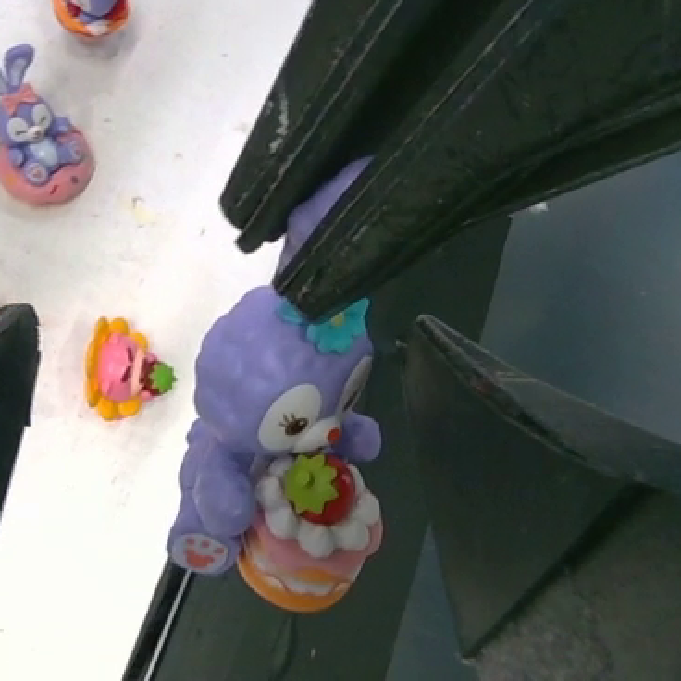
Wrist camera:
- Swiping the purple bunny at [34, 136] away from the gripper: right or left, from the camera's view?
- Left.
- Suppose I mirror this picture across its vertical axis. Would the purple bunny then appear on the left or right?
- Right.
